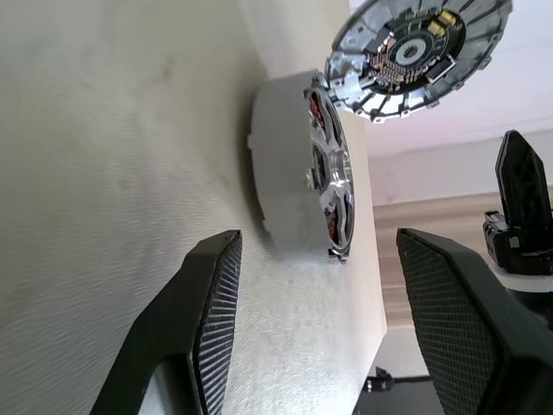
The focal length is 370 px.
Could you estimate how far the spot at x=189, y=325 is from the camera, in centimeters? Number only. 6.3
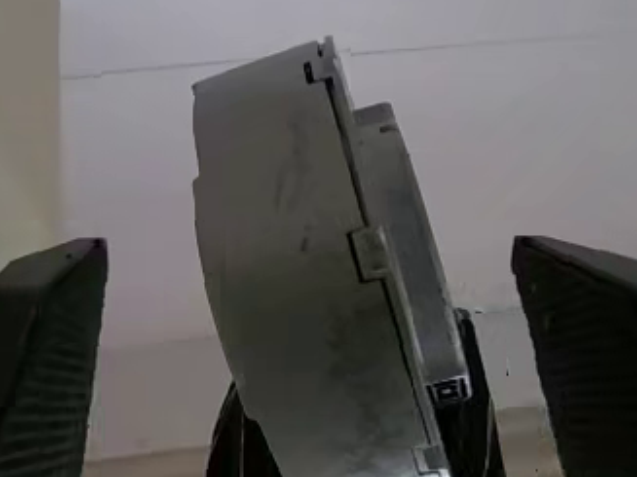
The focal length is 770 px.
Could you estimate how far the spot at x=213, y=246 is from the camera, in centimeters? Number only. 10.4
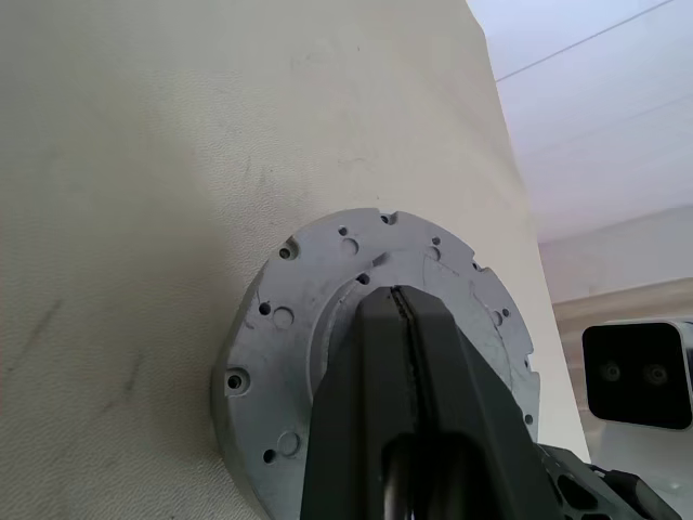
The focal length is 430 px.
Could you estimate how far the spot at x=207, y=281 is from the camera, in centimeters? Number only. 11.9
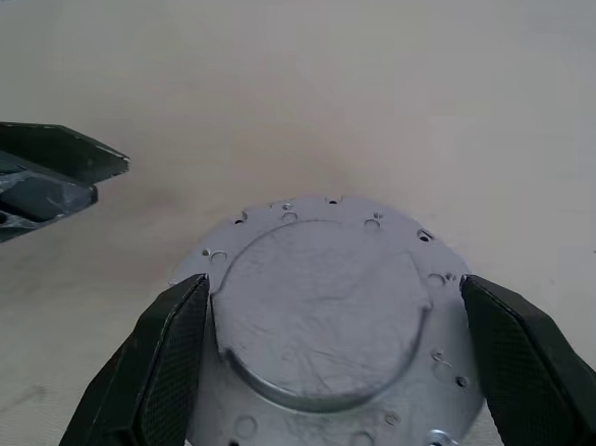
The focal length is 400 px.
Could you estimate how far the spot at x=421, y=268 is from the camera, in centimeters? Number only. 10.7
